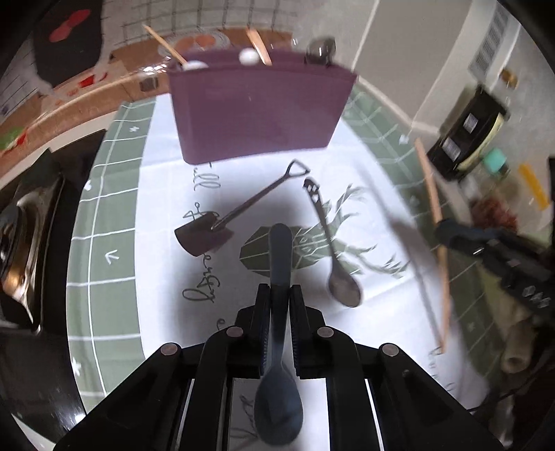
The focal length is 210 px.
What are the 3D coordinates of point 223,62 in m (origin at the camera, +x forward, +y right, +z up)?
(0.170, -0.060, 0.187)

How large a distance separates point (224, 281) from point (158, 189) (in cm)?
11.6

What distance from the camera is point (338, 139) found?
0.898 feet

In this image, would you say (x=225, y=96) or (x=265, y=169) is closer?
(x=225, y=96)

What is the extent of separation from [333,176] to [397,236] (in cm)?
10.0

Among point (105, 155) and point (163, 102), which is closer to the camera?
point (105, 155)

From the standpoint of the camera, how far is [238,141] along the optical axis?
0.655ft

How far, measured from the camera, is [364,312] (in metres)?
0.16

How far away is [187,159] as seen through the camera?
0.20 metres

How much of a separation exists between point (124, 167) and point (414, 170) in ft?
1.27

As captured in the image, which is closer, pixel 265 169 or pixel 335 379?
pixel 335 379

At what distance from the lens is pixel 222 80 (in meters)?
0.14

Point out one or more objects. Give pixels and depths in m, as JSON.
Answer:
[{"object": "dark blue spoon", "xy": [280, 264], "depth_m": 0.111}, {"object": "metal spoon", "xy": [333, 257], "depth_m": 0.183}, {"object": "purple utensil holder", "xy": [257, 104], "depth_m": 0.168}, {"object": "shovel-shaped spoon", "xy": [222, 222], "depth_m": 0.181}]

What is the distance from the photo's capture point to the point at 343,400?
4.6cm

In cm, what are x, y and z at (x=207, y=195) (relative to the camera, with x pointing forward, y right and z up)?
(19.2, -6.7, 3.7)

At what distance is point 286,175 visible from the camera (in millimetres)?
220

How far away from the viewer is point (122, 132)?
0.698 feet

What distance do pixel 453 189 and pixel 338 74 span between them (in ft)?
1.01
